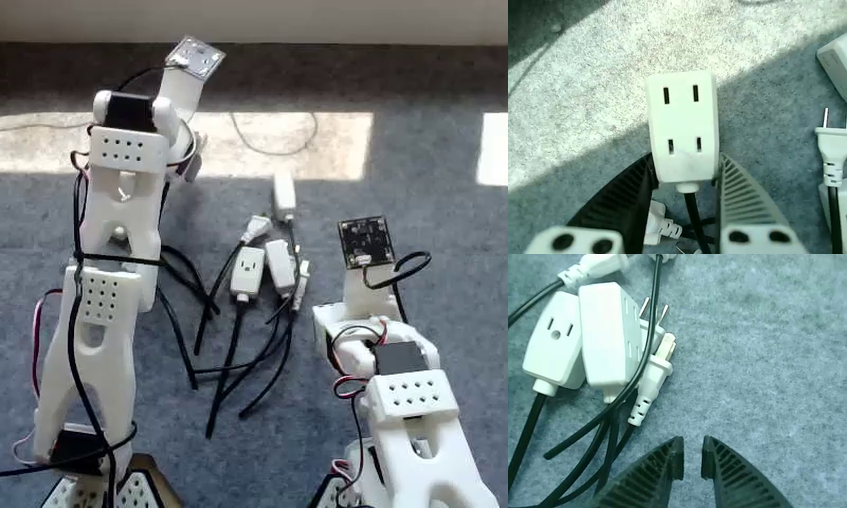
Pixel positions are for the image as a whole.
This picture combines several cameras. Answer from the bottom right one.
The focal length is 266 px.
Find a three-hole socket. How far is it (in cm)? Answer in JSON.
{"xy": [553, 342], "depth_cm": 14.6}
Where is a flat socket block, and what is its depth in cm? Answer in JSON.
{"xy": [606, 337], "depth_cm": 13.3}
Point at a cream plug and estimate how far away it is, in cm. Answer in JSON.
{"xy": [654, 375], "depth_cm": 15.0}
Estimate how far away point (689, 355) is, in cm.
16.6
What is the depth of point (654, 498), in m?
0.091
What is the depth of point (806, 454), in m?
0.158
